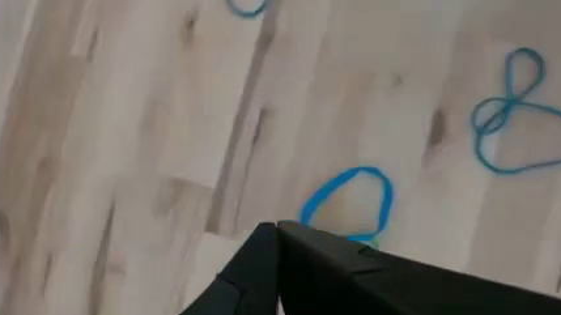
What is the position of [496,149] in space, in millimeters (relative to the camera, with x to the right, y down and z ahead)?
(143, -5, 299)

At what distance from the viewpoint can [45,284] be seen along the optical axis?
0.290 meters

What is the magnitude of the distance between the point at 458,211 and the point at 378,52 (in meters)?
0.120

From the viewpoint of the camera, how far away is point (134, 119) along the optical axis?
0.982ft

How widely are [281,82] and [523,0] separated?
0.566 feet

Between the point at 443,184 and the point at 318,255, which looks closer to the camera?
the point at 318,255

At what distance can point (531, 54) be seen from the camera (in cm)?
30.4

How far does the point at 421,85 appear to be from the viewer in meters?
0.302

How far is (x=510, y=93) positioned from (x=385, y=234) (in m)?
0.127

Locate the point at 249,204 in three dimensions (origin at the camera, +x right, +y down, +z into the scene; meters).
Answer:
(-0.023, 0.033, 0.295)

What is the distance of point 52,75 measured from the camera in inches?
11.87

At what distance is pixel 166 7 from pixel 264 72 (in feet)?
0.289

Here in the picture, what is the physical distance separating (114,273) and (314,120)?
0.587 feet

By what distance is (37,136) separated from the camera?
11.73 inches

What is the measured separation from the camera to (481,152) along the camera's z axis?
0.980 feet

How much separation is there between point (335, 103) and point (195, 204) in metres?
0.121

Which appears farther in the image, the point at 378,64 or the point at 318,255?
the point at 378,64

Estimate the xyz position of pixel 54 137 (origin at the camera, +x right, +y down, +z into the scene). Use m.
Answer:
(-0.168, -0.015, 0.298)

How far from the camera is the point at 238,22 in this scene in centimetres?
30.5

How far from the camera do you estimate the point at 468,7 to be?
0.306 meters
